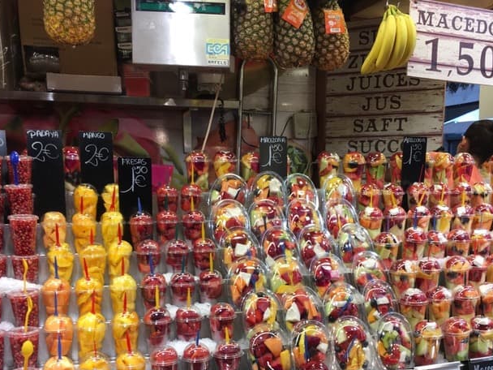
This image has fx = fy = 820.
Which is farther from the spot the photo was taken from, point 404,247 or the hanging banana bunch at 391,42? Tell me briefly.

Looks like the hanging banana bunch at 391,42.

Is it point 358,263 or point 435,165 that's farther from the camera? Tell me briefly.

The farther one is point 435,165.

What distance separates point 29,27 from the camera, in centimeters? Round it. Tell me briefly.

Approximately 383 cm.

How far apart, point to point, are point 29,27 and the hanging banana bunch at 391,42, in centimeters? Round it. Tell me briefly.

It comes to 189 cm.

